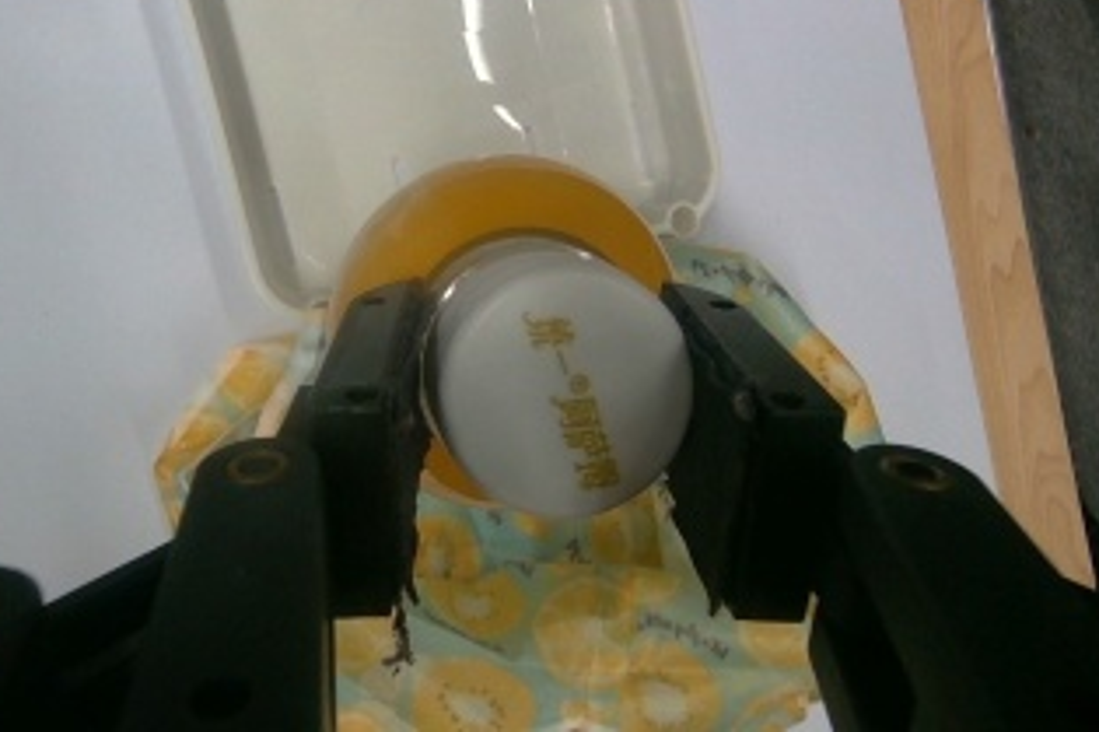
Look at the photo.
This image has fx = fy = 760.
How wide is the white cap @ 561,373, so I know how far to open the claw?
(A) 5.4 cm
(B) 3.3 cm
B

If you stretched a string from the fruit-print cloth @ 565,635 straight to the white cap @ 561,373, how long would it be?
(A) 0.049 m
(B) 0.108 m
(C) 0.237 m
C

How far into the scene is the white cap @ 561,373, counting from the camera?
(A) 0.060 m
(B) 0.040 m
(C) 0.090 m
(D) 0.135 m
C

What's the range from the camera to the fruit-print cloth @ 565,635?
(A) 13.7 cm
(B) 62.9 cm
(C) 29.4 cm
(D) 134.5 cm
C

